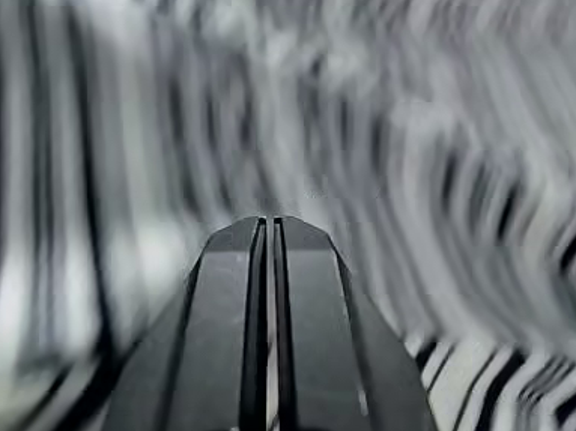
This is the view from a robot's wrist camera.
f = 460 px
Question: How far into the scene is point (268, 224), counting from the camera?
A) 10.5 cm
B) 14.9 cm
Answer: A) 10.5 cm

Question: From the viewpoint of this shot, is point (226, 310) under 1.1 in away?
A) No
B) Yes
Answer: A) No

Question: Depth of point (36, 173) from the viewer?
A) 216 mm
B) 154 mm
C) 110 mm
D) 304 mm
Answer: C) 110 mm

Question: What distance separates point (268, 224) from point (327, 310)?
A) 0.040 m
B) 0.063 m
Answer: A) 0.040 m

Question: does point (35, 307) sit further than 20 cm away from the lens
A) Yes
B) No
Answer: B) No

